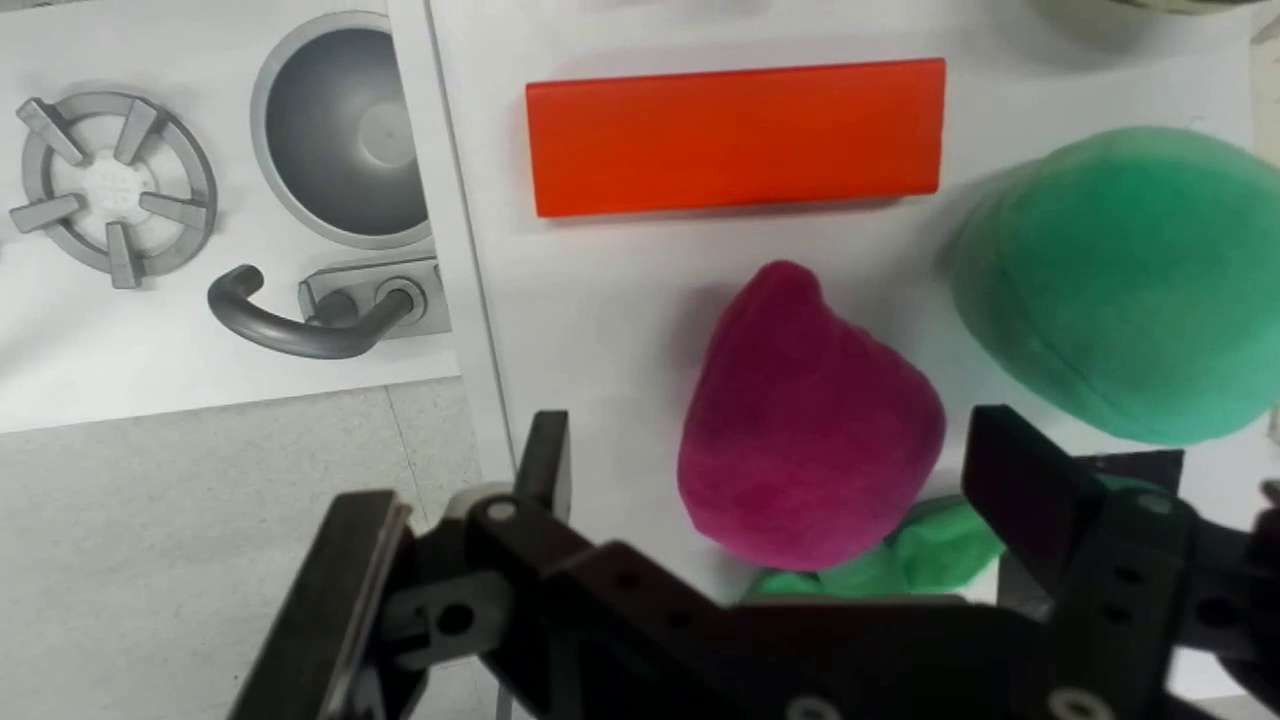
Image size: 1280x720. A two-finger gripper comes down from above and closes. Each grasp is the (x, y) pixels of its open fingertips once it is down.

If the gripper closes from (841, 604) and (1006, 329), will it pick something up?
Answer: No

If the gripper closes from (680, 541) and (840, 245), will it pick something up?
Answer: Yes

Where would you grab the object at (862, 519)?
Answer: [[642, 518], [918, 307]]

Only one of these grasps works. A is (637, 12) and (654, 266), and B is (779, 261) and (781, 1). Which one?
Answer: A

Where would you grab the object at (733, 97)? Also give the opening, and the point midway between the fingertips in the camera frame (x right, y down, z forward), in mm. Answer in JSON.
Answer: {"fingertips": [[650, 263], [677, 13]], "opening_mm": 56, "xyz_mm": [6, -51, 172]}

